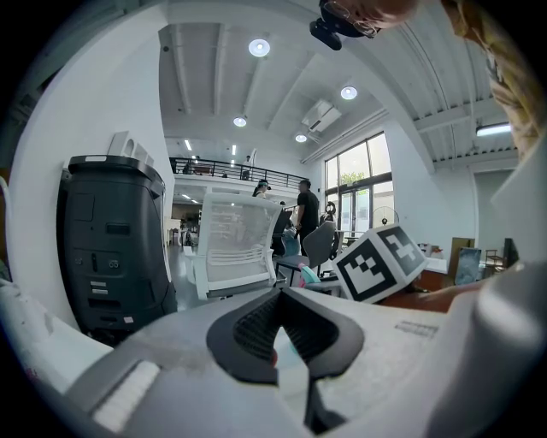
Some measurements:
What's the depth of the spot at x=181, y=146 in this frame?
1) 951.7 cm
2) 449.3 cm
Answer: 2) 449.3 cm
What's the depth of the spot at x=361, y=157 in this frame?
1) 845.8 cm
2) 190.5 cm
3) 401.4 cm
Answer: 3) 401.4 cm
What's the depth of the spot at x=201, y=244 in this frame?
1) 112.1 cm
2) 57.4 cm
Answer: 2) 57.4 cm
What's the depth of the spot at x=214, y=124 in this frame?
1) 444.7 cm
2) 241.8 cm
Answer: 1) 444.7 cm
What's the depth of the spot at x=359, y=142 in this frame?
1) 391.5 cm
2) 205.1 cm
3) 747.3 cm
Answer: 1) 391.5 cm
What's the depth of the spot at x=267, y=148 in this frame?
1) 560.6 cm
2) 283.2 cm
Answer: 1) 560.6 cm
